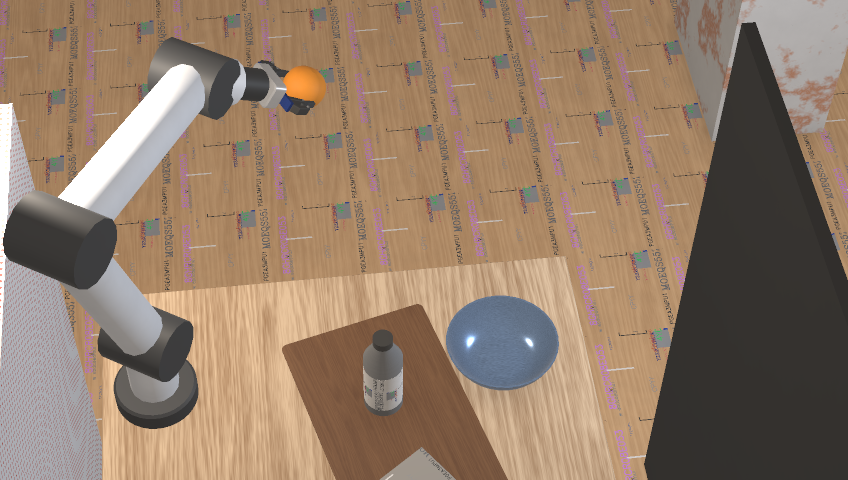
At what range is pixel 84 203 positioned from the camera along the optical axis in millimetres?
2046

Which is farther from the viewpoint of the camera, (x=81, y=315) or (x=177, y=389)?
(x=81, y=315)

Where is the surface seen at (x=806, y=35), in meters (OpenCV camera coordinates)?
(0.823, -0.440, 3.548)

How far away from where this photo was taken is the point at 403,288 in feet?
8.611

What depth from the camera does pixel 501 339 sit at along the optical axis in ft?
8.395

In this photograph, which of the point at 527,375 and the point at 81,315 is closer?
the point at 527,375

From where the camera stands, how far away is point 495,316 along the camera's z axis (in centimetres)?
256.2

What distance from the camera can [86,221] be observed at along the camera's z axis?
1990mm

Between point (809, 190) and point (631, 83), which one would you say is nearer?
point (809, 190)

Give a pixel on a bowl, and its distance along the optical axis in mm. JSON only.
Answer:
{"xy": [502, 342], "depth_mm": 2556}

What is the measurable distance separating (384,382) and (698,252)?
602 millimetres

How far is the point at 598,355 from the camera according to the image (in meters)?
3.409

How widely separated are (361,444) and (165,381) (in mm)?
305

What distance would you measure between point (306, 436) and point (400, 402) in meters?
0.149

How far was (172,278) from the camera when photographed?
3.521 metres

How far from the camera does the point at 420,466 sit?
237.1 centimetres

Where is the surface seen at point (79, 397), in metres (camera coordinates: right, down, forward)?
(-0.564, 0.258, 2.697)

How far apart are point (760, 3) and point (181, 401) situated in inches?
64.67
